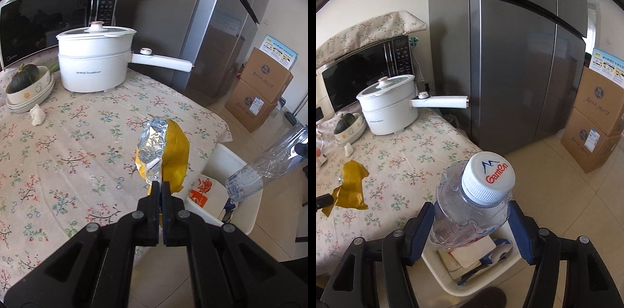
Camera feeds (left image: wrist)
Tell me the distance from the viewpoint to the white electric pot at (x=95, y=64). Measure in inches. 11
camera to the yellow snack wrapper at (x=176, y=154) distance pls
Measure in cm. 15
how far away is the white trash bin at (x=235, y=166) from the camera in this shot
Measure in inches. 16
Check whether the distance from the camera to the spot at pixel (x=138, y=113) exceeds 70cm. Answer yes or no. no
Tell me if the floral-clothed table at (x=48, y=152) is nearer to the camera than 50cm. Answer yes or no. yes
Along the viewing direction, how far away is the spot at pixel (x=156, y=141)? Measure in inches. 6
